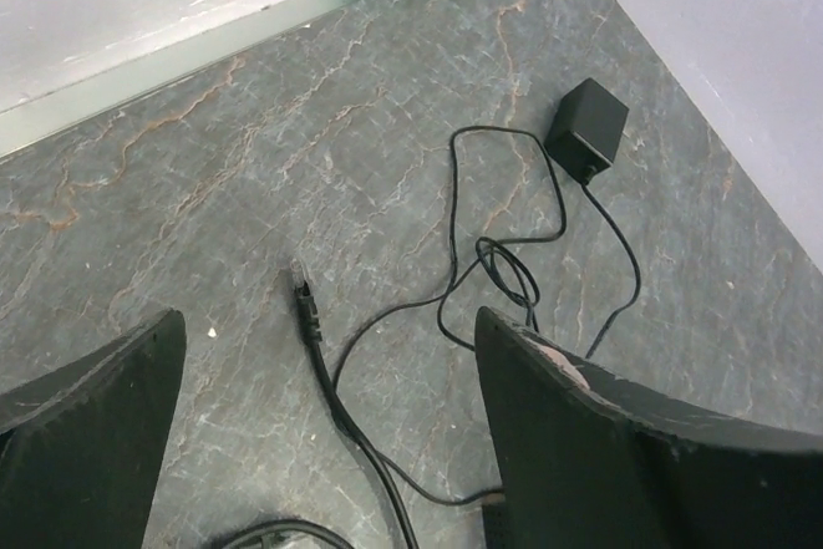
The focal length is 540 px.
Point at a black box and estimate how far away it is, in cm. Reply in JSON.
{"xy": [584, 135], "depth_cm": 40.1}
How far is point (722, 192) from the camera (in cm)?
52.3
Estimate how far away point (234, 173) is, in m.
0.300
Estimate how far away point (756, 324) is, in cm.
47.8
